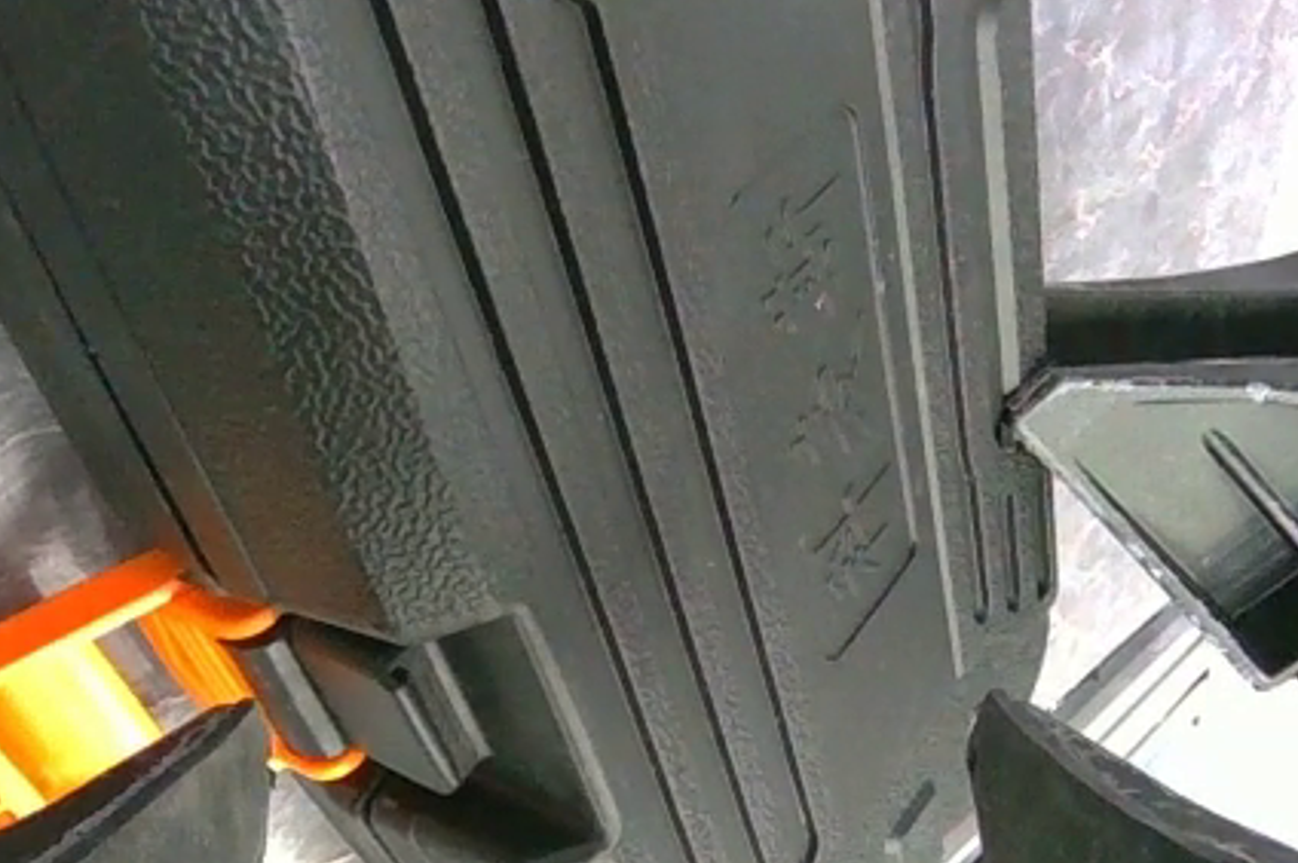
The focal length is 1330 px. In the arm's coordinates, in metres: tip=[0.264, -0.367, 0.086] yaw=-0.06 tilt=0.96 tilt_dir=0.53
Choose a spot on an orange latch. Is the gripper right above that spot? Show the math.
Orange latch: pixel (19, 717)
Spot straight below the gripper: (570, 713)
Error right in the image ≈ -0.039 m
Error up in the image ≈ -0.005 m
Image right, in the arm's axes = (cos(yaw), sin(yaw)) = (cos(-0.06), sin(-0.06)) = (0.998, -0.060)
Image up, in the arm's axes = (-sin(yaw), cos(yaw)) = (0.060, 0.998)
Move = error right · image right + error up · image up = -0.039 · (0.998, -0.060) + (-0.005) · (0.060, 0.998) = (-0.039, -0.003) m
Goal = tip + move = (0.264, -0.367) + (-0.039, -0.003) = (0.225, -0.370) m
Distance to move = √((-0.039)² + (-0.003)²) = 0.039 m
Lined up (within 0.02 m)? 0.039 ≥ 0.02, so no
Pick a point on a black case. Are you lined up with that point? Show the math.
Black case: pixel (469, 151)
Spot straight below the gripper: (570, 713)
Error right in the image ≈ -0.015 m
Error up in the image ≈ 0.063 m
Image right, in the arm's axes = (cos(yaw), sin(yaw)) = (cos(-0.06), sin(-0.06)) = (0.998, -0.060)
Image up, in the arm's axes = (-sin(yaw), cos(yaw)) = (0.060, 0.998)
Move = error right · image right + error up · image up = -0.015 · (0.998, -0.060) + 0.063 · (0.060, 0.998) = (-0.011, 0.064) m
Goal = tip + move = (0.264, -0.367) + (-0.011, 0.064) = (0.253, -0.303) m
Distance to move = √((-0.011)² + 0.064²) = 0.065 m
Lined up (within 0.02 m)? 0.065 ≥ 0.02, so no
